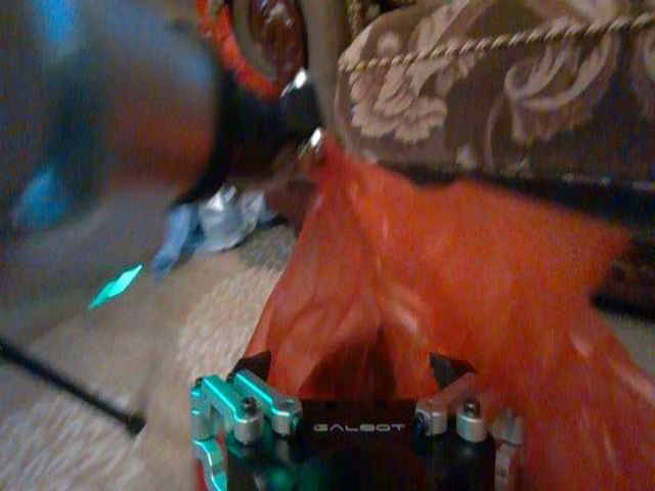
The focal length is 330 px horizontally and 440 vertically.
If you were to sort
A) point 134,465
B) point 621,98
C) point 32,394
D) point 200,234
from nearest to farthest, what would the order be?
point 621,98 → point 134,465 → point 32,394 → point 200,234

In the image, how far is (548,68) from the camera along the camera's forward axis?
0.494m

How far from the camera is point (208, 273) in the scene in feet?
3.218

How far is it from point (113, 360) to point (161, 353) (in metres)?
0.113

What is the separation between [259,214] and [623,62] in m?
0.865

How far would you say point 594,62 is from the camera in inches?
18.34

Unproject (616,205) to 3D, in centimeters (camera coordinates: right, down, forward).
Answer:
(48.4, -5.9, 56.0)

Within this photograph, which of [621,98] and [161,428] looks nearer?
[621,98]

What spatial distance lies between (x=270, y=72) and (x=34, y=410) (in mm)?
758

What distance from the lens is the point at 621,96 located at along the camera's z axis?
45.8 cm

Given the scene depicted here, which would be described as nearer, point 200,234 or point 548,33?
point 548,33

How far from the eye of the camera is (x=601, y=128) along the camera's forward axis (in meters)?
0.477

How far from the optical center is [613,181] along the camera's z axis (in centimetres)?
48.8

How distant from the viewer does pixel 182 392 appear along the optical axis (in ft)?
2.269

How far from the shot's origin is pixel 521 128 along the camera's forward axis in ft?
1.734

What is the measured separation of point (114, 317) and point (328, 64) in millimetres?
737

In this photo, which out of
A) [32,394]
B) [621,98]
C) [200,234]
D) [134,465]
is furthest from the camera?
[200,234]

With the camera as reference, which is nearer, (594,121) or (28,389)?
(594,121)

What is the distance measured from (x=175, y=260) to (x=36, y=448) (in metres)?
0.461

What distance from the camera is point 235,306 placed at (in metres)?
0.863

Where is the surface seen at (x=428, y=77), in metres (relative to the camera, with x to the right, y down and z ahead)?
(0.170, -0.230, 0.583)

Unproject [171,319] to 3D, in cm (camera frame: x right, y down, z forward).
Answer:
(-41.1, 13.1, 85.1)

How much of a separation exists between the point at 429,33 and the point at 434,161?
0.167 meters
